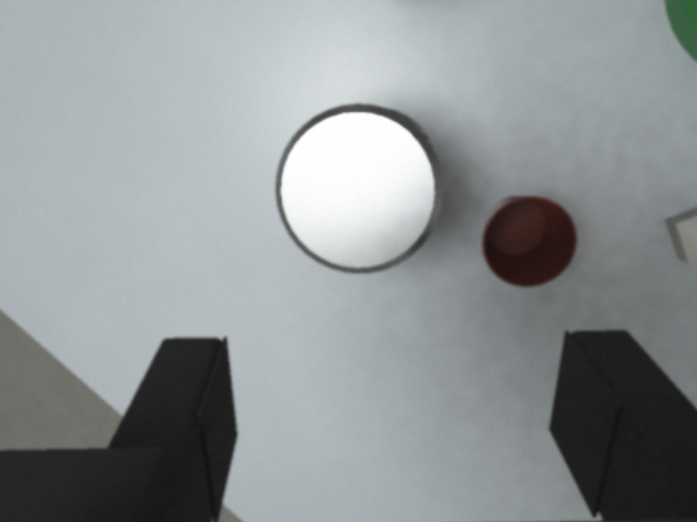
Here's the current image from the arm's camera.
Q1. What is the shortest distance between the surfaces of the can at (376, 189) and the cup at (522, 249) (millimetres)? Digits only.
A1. 28

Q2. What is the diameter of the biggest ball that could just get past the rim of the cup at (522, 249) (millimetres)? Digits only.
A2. 45

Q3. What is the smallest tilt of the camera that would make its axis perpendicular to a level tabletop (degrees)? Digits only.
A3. 15

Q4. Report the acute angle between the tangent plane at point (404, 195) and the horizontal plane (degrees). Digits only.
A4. 0

